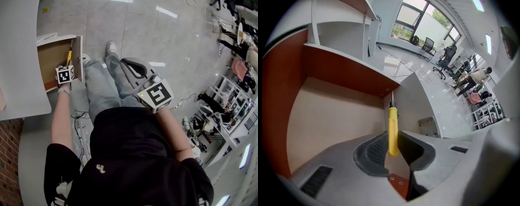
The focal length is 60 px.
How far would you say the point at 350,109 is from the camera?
0.14 meters

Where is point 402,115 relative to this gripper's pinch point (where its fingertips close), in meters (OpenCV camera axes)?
(0.019, -0.018, 0.044)

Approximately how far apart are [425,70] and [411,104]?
196.2cm

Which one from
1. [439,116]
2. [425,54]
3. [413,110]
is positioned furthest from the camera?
[425,54]

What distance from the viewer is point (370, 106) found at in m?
0.19

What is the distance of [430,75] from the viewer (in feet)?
4.96

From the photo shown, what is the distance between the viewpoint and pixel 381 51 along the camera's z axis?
4.732ft

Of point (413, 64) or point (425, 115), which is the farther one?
point (413, 64)

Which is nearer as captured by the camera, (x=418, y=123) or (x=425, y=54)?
(x=418, y=123)

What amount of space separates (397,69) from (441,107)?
1164 mm

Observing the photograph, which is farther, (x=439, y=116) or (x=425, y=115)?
(x=439, y=116)

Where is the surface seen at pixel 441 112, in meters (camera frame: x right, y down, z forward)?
(0.906, 0.184, 0.941)

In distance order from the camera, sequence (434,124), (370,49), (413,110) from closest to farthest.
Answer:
(434,124) < (413,110) < (370,49)

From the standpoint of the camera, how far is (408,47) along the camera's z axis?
2.06 metres

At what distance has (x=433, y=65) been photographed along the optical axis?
7.940ft

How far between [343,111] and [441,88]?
2.00m

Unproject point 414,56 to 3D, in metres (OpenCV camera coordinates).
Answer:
(0.934, -1.942, 2.104)

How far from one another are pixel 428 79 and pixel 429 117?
1587mm

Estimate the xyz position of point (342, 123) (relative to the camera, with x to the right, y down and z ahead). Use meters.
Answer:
(-0.121, 0.052, 0.117)

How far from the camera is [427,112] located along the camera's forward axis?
110mm

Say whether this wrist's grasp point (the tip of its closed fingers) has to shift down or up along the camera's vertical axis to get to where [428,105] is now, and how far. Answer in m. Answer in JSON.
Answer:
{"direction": "up", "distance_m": 0.046}

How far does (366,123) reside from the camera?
16.0 centimetres

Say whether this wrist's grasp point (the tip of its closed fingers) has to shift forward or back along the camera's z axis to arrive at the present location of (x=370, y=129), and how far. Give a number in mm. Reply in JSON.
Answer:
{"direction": "forward", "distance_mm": 50}

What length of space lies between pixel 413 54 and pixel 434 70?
1140 millimetres

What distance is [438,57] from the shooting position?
90.86 inches

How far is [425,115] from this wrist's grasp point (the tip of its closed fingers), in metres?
0.06

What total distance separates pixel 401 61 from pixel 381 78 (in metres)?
1.57
